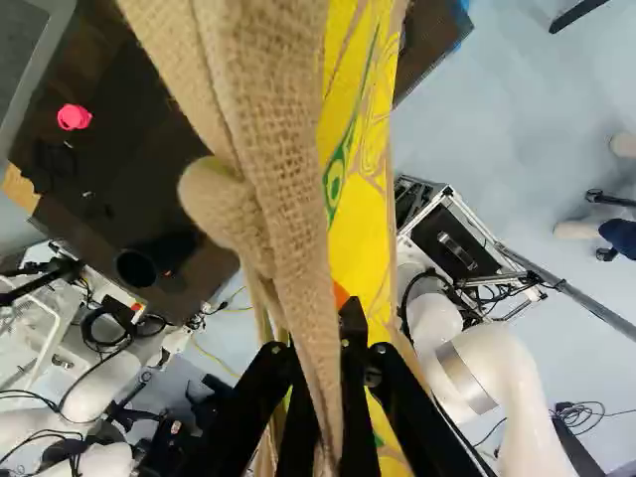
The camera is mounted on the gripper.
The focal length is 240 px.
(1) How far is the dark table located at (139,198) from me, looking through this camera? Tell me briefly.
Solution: Approximately 60.5 cm.
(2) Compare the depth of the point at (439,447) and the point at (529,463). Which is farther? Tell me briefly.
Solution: That's the point at (529,463).
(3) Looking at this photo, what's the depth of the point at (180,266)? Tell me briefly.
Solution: Roughly 67.3 cm.
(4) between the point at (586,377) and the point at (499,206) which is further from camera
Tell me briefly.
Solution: The point at (586,377) is more distant.
